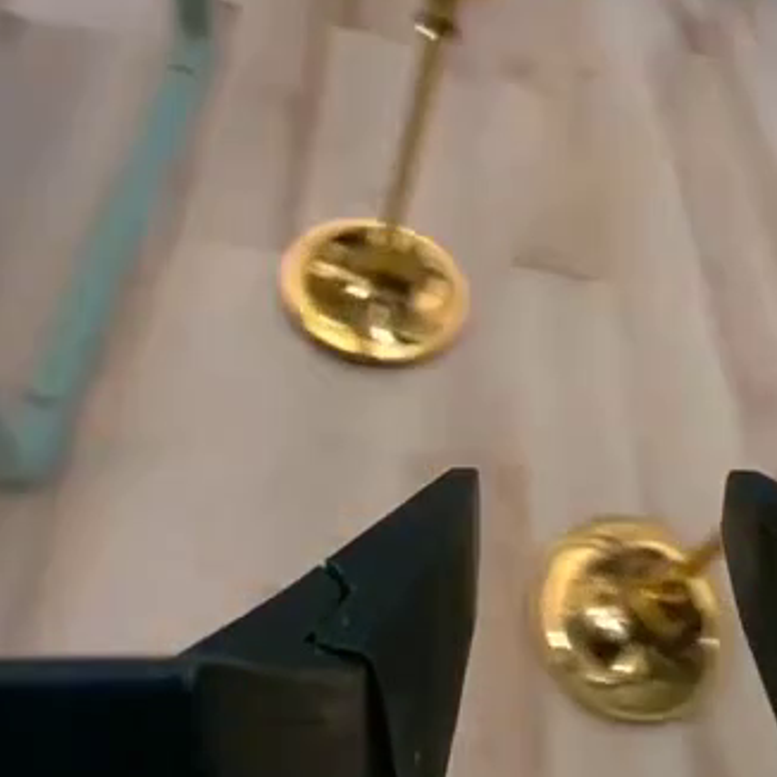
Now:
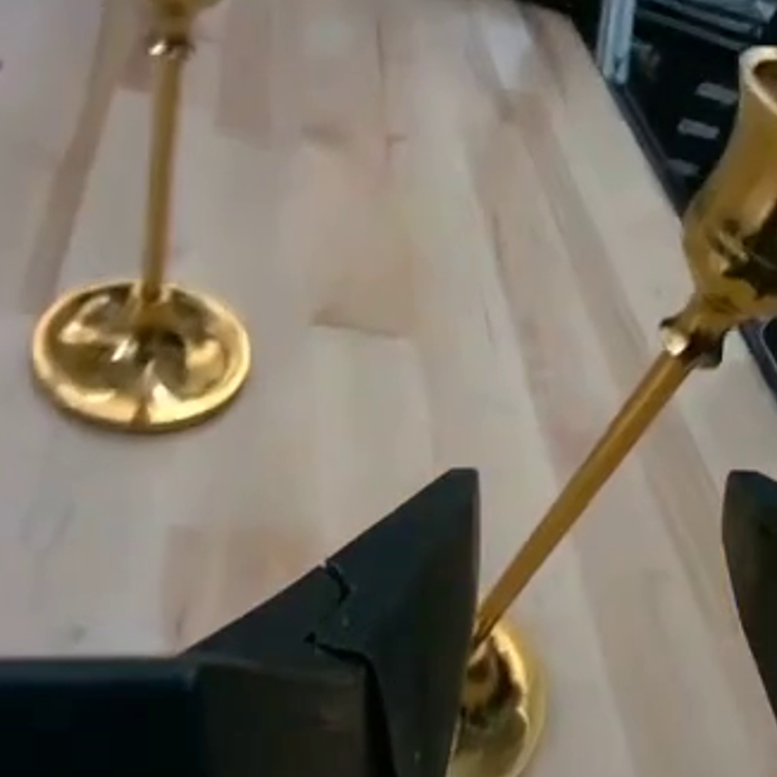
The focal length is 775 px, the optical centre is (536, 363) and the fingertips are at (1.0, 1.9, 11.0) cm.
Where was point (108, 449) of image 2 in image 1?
[350, 380]
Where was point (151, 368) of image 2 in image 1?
[385, 308]
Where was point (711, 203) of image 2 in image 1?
out of view
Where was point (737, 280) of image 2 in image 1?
out of view
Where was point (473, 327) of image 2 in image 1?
[664, 272]
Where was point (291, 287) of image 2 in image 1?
[496, 228]
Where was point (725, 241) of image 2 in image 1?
out of view
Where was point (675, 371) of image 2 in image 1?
out of view
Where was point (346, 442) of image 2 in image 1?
[552, 384]
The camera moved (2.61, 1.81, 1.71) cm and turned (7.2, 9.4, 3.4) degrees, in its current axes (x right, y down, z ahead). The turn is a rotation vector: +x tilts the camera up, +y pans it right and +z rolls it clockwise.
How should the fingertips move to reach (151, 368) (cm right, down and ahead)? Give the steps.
Same point in image 1: (385, 308)
Lens distortion: small
With the camera's turn undone = (385, 308) rotated by (-7.2, -9.4, -3.4) degrees = (247, 419)
Parallax in x = 247 − 151 = 96 px
Pixels from centre = 247 − 536 = -289 px
Depth = (focal length × move right − pixels from centre × move ahead) / parallax = (775 × 2.61 − (-289) × 1.71) / 96 = (2022.75 − (-494.19)) / 96 = 2516.94 / 96 = 26.2 cm
Right of the camera = (x − centre x) × depth / focal length = (151 − 536) × 26.2 / 775 = -13.0 cm
Down from the camera = (y − centre y) × depth / focal length = (368 − 363) × 26.2 / 775 = 0.2 cm
Offset = (right, down, depth) − fingertips = (-13.0, 0.2, 26.2) − (1.0, 1.9, 11.0) = (-14.0, -1.7, 15.2) cm
Between the fingers? no
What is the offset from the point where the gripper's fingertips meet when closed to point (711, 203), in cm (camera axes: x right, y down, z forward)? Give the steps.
Same point in image 1: out of view, so can't triangulate
Depth by eye ≈ 11.6 cm
Right of the camera = (x − centre x) × depth / focal length = (711 − 536) × 11.6 / 775 = 2.6 cm
Down from the camera = (y − centre y) × depth / focal length = (203 − 363) × 11.6 / 775 = -2.4 cm
Offset = (right, down, depth) − fingertips = (2.6, -2.4, 11.6) − (1.0, 1.9, 11.0) = (1.6, -4.3, 0.6) cm
Between the fingers? no
